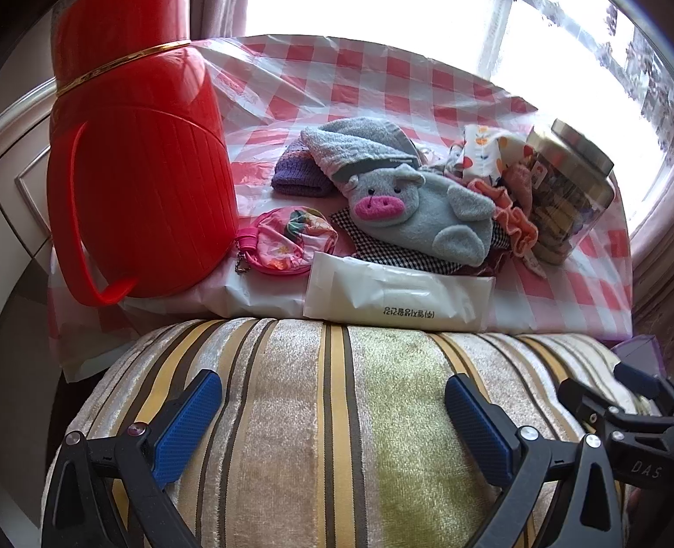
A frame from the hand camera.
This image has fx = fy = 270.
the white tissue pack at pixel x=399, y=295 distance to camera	7.0 inches
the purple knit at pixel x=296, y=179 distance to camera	10.3 inches
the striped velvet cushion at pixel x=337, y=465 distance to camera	3.1 inches
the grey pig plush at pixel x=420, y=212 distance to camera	8.2 inches
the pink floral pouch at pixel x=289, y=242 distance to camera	8.0 inches
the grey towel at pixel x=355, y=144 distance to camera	9.4 inches
